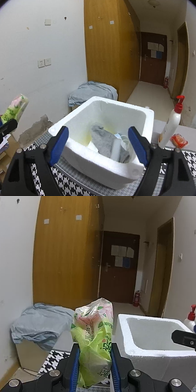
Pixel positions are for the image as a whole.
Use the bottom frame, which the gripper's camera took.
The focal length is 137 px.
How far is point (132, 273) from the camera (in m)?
3.711
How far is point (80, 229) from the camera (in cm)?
120.6
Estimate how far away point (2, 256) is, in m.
0.853
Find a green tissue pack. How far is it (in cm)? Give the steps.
Pixel: (93, 334)
Endpoints: (75, 342), (111, 344)
Apparent size = √((111 - 75)² + (344 - 342)²) = 36 px
Actual size ≈ 3.0 cm
Distance = focal length · actual size / apparent size = 137 · 3.0 / 36 = 11.4 cm
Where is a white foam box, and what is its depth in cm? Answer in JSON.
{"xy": [150, 352], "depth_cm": 18.6}
